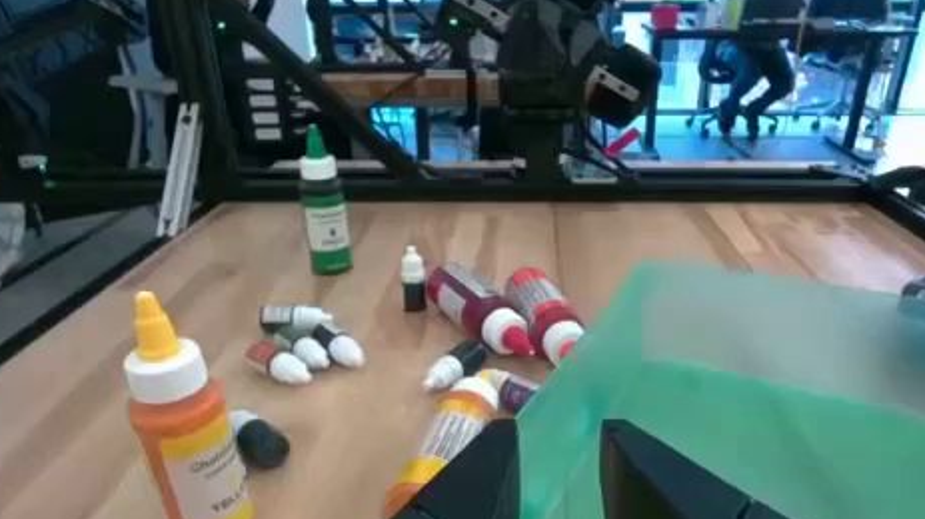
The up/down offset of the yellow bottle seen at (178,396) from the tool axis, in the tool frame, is 47 mm down.
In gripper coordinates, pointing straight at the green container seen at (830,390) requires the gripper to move down.
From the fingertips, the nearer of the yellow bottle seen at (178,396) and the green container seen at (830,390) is the yellow bottle.
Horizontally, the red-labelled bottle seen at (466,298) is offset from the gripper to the left.
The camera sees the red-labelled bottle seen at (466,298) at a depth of 440 mm.
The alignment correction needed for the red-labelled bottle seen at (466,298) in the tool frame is 41 mm to the left and 69 mm down.
